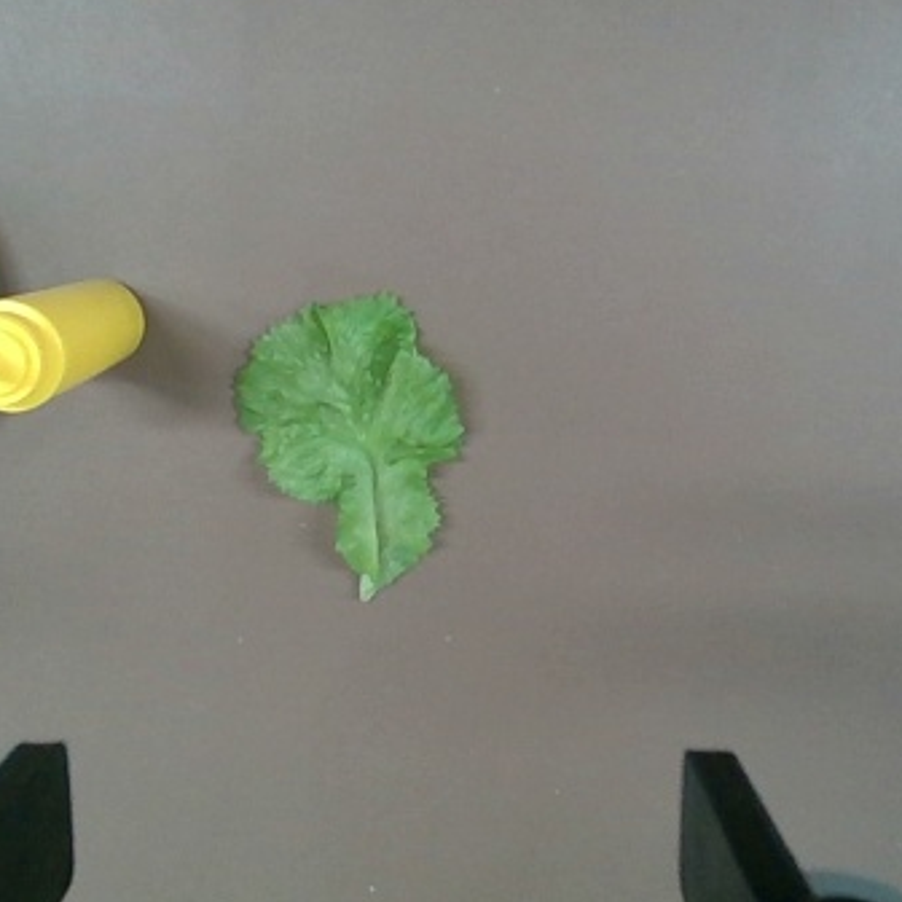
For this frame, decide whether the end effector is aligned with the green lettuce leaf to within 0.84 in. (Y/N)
N

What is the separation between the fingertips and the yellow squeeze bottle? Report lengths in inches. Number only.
12.8

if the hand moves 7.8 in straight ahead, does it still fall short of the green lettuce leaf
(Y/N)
Y

